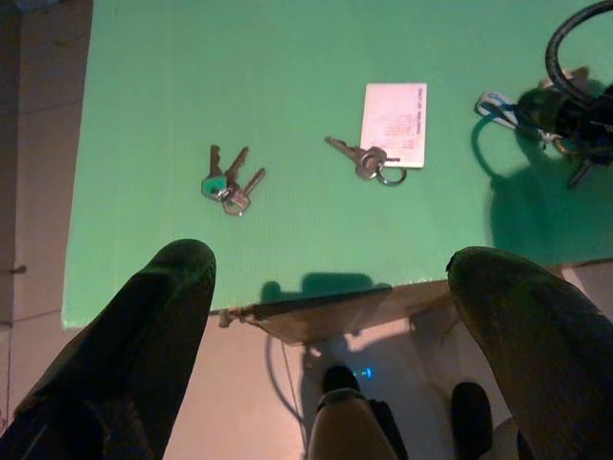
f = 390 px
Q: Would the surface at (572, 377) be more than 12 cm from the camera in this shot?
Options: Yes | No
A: No
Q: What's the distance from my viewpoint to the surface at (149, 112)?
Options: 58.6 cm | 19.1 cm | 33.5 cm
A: 33.5 cm
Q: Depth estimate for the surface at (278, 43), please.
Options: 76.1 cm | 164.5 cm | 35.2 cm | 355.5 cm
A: 35.2 cm
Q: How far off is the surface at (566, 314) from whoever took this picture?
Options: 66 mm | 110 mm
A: 66 mm
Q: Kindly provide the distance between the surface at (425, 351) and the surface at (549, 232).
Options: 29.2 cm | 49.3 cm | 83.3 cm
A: 49.3 cm
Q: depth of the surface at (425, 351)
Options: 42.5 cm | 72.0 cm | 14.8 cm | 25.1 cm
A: 72.0 cm
